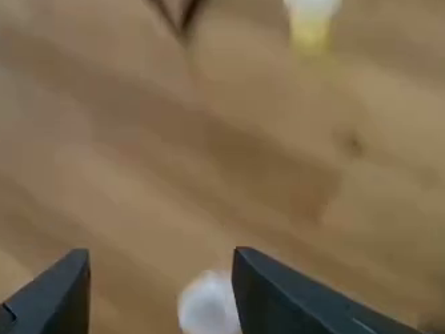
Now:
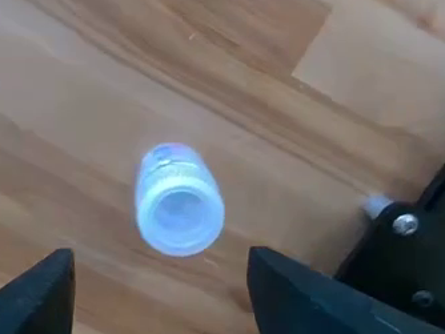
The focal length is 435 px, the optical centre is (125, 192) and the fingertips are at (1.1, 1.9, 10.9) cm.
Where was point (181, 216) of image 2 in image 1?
[212, 320]
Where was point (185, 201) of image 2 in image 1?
[216, 311]
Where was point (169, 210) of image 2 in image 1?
[205, 315]
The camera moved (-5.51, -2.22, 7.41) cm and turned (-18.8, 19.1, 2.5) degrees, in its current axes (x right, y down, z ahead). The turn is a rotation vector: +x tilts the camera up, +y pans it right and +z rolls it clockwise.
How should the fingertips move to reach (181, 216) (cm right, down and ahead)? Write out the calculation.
Match in image 1: (212, 320)
Lens distortion: small
Corrected for the turn = (212, 320) rotated by (18.8, -19.1, -2.5) degrees = (66, 171)
Shift in x = 66 − 181 = -115 px
Pixels from centre = 66 − 125 = -59 px
Depth = (focal length × move right − pixels from centre × move ahead) / shift = (435 × (-5.51) − (-59) × 7.41) / (-115) = (-2396.85 − (-437.19)) / (-115) = -1959.66 / (-115) = 17.0 cm
Right of the camera = (x − centre x) × depth / focal length = (181 − 125) × 17.0 / 435 = 2.2 cm
Down from the camera = (y − centre y) × depth / focal length = (216 − 192) × 17.0 / 435 = 0.9 cm
Offset = (right, down, depth) − fingertips = (2.2, 0.9, 17.0) − (1.1, 1.9, 10.9) = (1.1, -1.0, 6.1) cm
Would closing now pinch that exact spot? no
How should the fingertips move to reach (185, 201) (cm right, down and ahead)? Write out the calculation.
Match in image 1: (216, 311)
Lens distortion: small
Corrected for the turn = (216, 311) rotated by (18.8, -19.1, -2.5) degrees = (69, 163)
Shift in x = 69 − 185 = -116 px
Pixels from centre = 69 − 125 = -56 px
Depth = (focal length × move right − pixels from centre × move ahead) / shift = (435 × (-5.51) − (-56) × 7.41) / (-116) = (-2396.85 − (-414.96)) / (-116) = -1981.89 / (-116) = 17.1 cm
Right of the camera = (x − centre x) × depth / focal length = (185 − 125) × 17.1 / 435 = 2.4 cm
Down from the camera = (y − centre y) × depth / focal length = (201 − 192) × 17.1 / 435 = 0.4 cm
Offset = (right, down, depth) − fingertips = (2.4, 0.4, 17.1) − (1.1, 1.9, 10.9) = (1.3, -1.5, 6.2) cm
Would closing now pinch that exact spot? no
